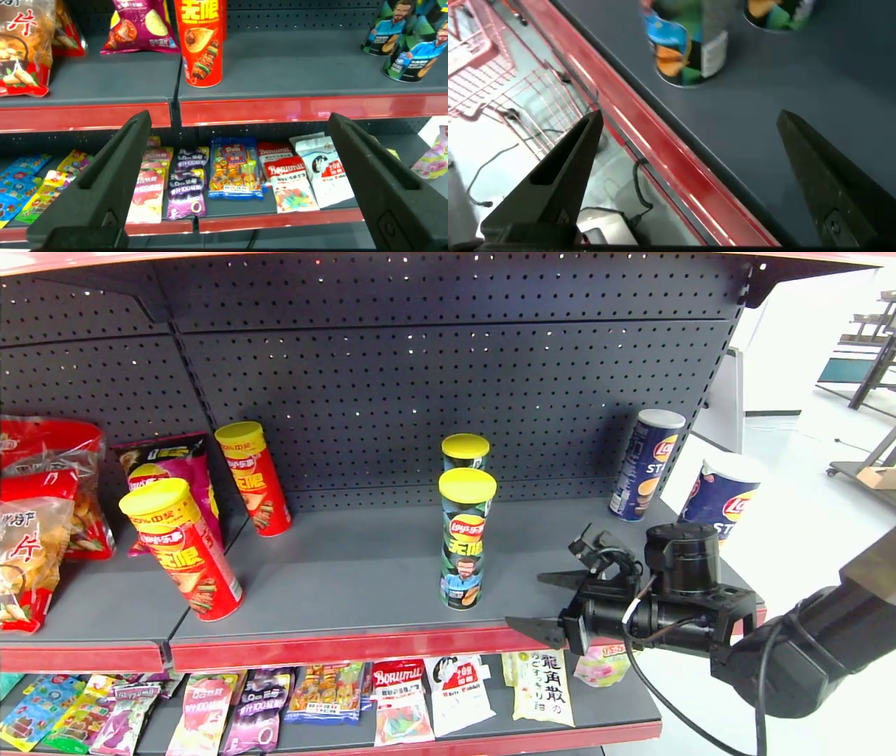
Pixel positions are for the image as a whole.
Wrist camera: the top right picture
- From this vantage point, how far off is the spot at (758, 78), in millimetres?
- roughly 198 millimetres
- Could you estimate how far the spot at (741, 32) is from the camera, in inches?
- roughly 8.7 inches
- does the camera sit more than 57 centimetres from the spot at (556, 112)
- yes
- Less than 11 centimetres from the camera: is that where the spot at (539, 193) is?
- yes
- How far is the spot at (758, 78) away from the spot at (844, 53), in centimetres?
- roughly 8.4 centimetres
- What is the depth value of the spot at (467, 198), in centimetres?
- roughly 123.8 centimetres
